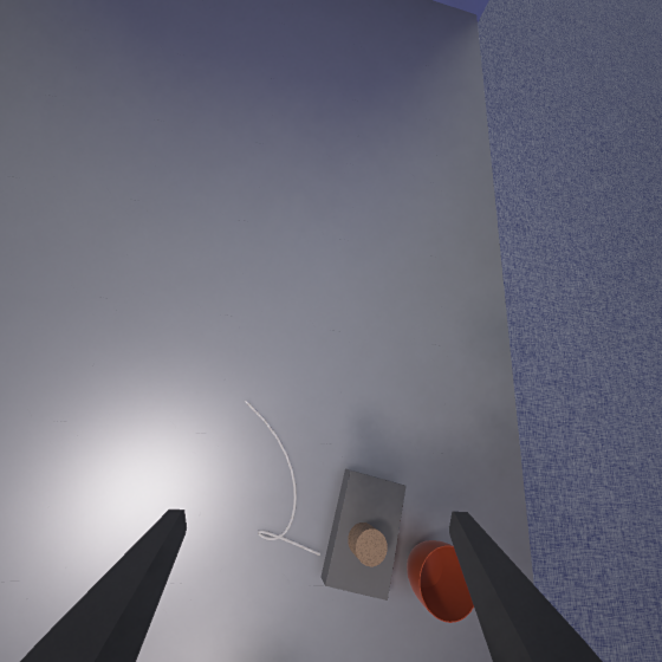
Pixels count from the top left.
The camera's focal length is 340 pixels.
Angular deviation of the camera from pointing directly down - 22°
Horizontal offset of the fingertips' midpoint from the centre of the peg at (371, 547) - 12.4cm
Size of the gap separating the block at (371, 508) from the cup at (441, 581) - 1.8cm
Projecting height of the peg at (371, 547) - 3.3cm
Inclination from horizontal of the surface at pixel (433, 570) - 0°
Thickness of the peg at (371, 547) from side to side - 3.5cm
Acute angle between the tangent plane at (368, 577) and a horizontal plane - 0°
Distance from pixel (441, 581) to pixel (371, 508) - 12.6cm
